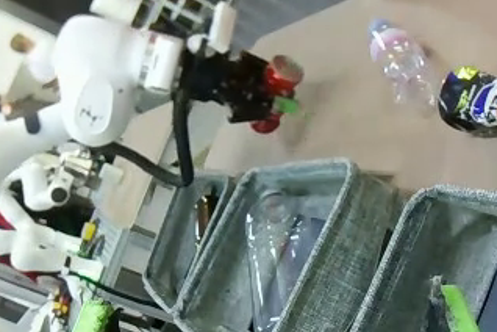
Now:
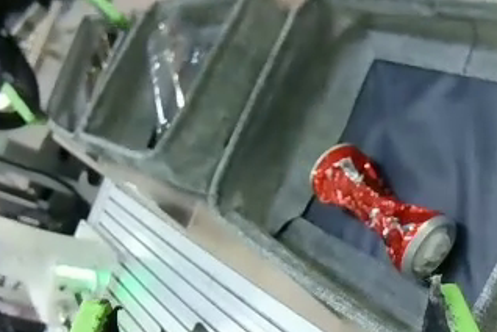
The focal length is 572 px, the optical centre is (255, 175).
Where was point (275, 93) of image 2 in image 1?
[386, 309]
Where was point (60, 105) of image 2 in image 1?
[161, 265]
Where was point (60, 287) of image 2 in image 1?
out of view
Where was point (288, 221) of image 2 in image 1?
out of view
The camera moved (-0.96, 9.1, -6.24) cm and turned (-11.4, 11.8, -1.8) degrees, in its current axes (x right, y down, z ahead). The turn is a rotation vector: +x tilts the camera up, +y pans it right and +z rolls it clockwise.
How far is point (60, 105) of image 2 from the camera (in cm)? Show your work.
Same point in image 1: (161, 265)
Lens distortion: too large to triangulate
Estimated depth: about 105.7 cm
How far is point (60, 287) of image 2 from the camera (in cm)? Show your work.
Same point in image 1: out of view, so can't triangulate
Estimated depth: about 106.5 cm
